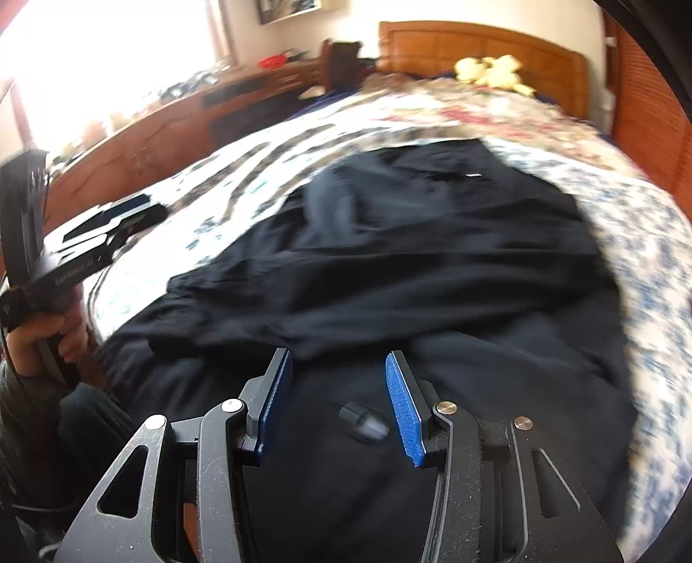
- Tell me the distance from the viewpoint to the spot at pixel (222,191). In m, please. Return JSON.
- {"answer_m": 0.466}
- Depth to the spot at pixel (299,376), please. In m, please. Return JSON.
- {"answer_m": 0.177}
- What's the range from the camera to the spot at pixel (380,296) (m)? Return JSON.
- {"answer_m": 0.206}
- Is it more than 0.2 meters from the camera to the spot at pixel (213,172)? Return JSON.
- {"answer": true}
